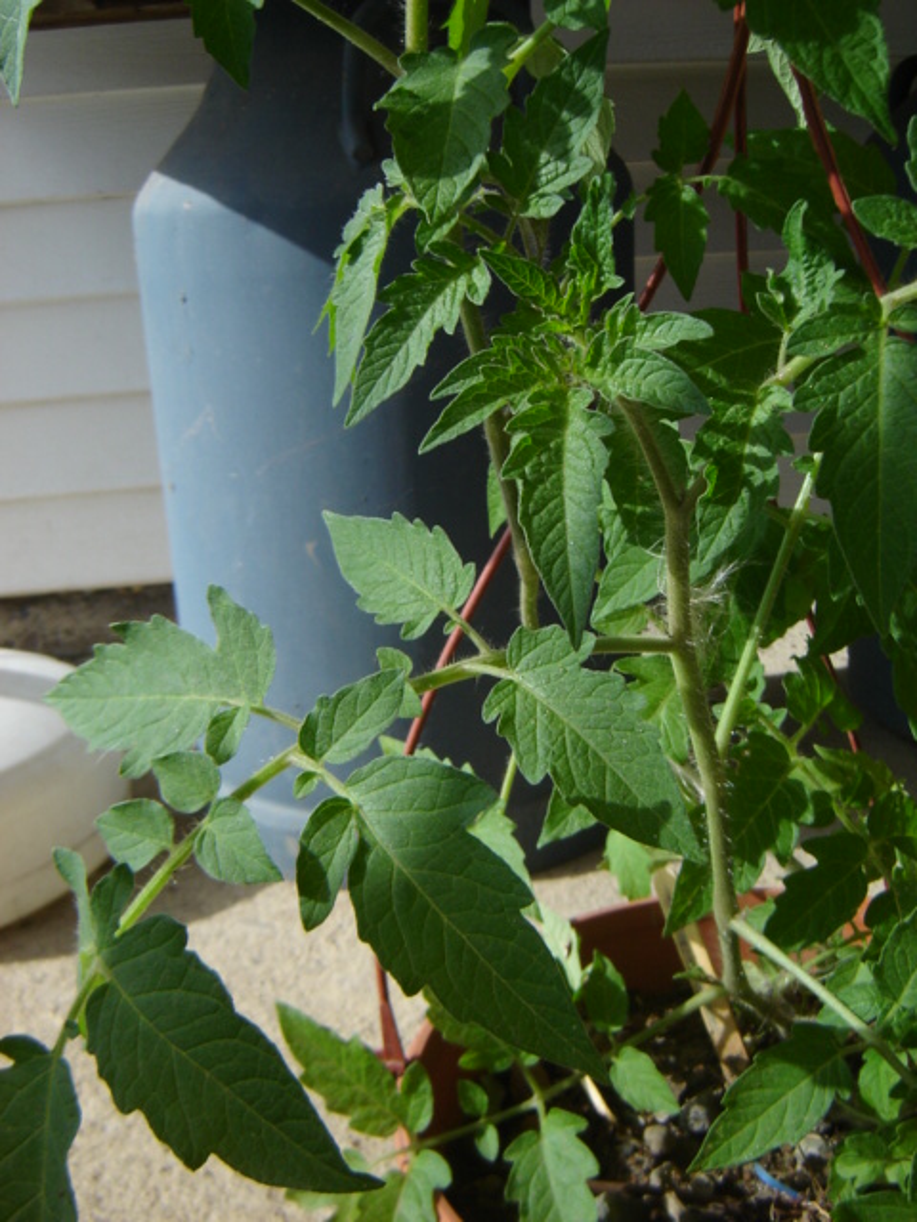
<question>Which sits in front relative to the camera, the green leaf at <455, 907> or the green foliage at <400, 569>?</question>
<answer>the green leaf</answer>
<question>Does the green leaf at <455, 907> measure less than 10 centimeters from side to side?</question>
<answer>yep</answer>
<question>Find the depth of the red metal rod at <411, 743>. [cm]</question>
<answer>about 77.1 centimeters</answer>
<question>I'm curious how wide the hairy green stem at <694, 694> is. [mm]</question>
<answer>about 8 millimeters</answer>
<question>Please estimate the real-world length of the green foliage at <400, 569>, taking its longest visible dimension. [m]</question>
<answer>about 0.062 meters</answer>
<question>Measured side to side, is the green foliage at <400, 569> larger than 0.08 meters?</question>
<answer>nope</answer>
